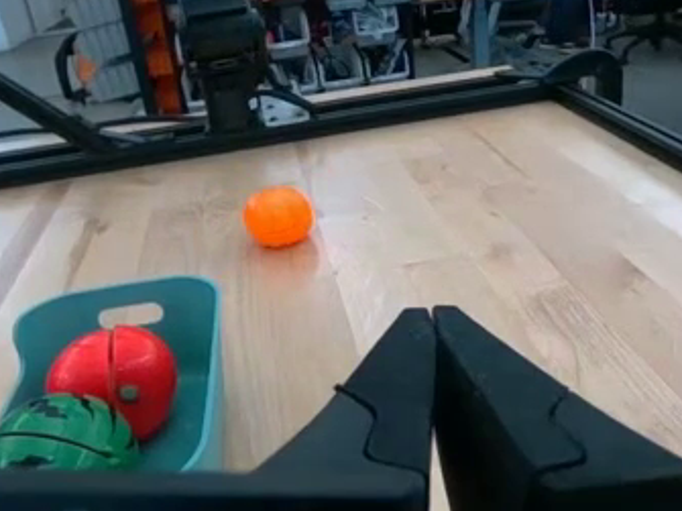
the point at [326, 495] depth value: 0.03 m
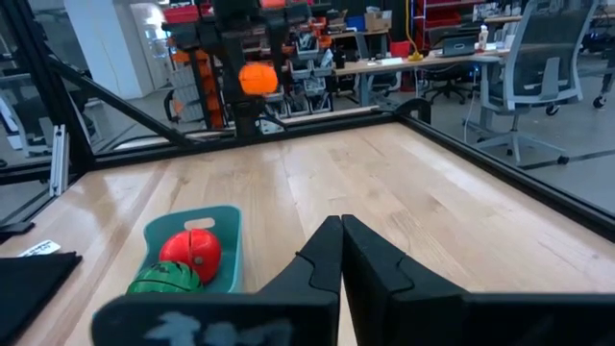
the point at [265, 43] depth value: 0.44 m
